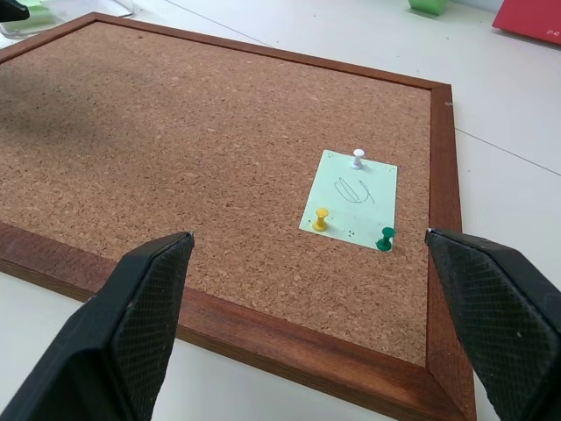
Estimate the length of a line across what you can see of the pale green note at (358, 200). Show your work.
True size: about 5.1 cm
Opposite edges: (311, 188), (395, 210)
Size in pixels = sqrt((395 - 311)^2 + (210 - 188)^2) = 87 px
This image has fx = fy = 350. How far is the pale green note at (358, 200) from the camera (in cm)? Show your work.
Distance from the camera = focal length * true size / size in pixels = 350 * 5.1 / 87 = 20.5 cm
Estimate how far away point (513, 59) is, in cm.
41.3
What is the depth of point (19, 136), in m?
0.221
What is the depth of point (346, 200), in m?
0.203
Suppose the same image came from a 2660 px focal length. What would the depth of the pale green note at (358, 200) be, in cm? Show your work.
Distance from the camera = focal length * true size / size in pixels = 2660 * 5.1 / 87 = 155.9 cm
